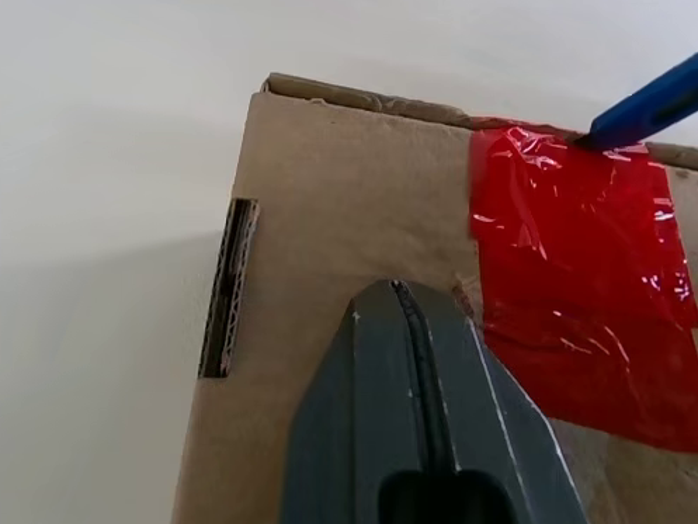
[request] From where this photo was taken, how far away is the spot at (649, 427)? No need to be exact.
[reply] approx. 96 millimetres
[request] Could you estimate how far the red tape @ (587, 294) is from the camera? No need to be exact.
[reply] approx. 106 millimetres
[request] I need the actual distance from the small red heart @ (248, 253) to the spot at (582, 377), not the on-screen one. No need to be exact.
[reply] can't see any small red heart
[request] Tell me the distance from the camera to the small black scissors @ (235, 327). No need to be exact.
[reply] not in the image
